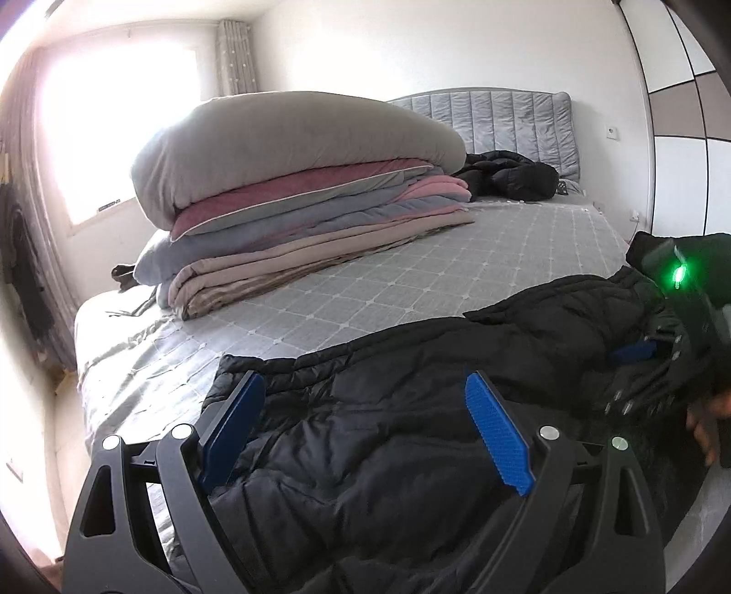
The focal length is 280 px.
What's the depth of the spot at pixel (468,176) in this frame? Measure in cm. Just the number. Answer: 110.9
Between the spot at pixel (344,69) and the spot at pixel (356,91), what's the distance? Measure in cm. Just the number. Answer: 22.6
The spot at pixel (129,403) is how far from the camera? Measure in cm. Just the number. Answer: 27.9
Is it the spot at pixel (356,91) or the spot at pixel (237,182) that's farther from the camera? Answer: spot at pixel (356,91)
How far does the spot at pixel (344,69) lie from the point of view of this shot? Measure in cm. Just the number. Answer: 162.0
What's the camera depth reading for the spot at pixel (371,112)? Measure in cm. Just the number. Answer: 58.0
Is the spot at pixel (452,143) less than 60 cm away from where the picture was taken? Write 1 for yes and 0 for no. Answer: 0
How much is the distance from the spot at pixel (452,143) to the spot at pixel (129,403)? Measure in cm. Just the number. Answer: 97.4
